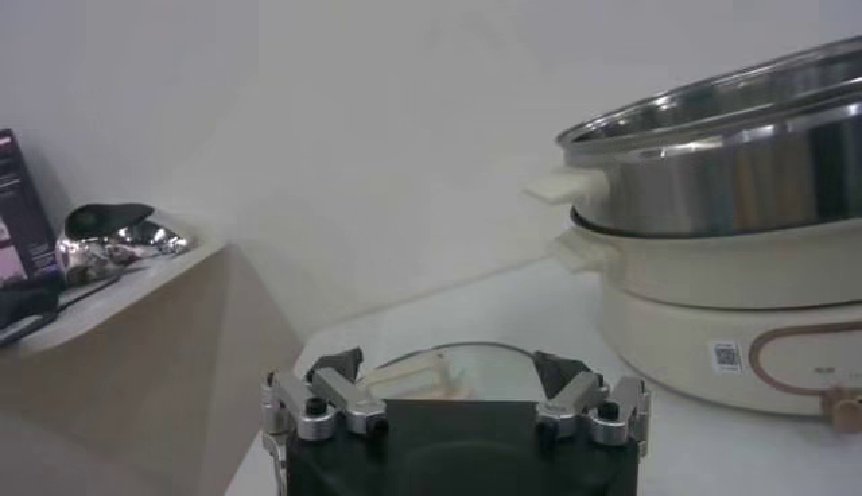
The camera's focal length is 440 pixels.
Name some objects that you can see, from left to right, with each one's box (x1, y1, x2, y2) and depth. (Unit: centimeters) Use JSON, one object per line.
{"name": "black box", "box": [0, 129, 61, 287], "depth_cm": 68.7}
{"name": "white electric cooker", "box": [528, 38, 862, 431], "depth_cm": 26.8}
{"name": "stainless steel steamer pot", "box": [558, 36, 862, 239], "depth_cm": 24.1}

